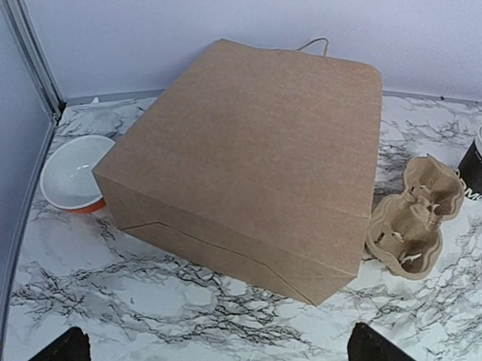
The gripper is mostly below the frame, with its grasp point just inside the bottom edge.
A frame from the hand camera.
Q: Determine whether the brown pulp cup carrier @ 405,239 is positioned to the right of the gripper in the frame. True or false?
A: True
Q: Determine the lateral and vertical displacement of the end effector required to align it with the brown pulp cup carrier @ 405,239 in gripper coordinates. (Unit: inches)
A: Right: 10.0 in, down: 5.0 in
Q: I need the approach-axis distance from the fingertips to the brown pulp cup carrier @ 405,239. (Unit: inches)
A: 9.2 in
